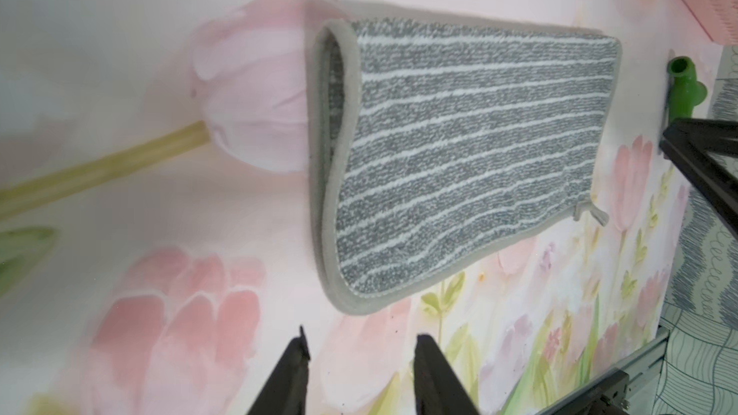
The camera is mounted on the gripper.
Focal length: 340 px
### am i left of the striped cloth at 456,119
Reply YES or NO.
YES.

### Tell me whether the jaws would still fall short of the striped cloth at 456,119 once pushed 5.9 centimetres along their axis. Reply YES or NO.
YES.

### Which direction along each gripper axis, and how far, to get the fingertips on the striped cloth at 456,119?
Right: 4.9 centimetres, then up: 2.9 centimetres, then forward: 10.5 centimetres.

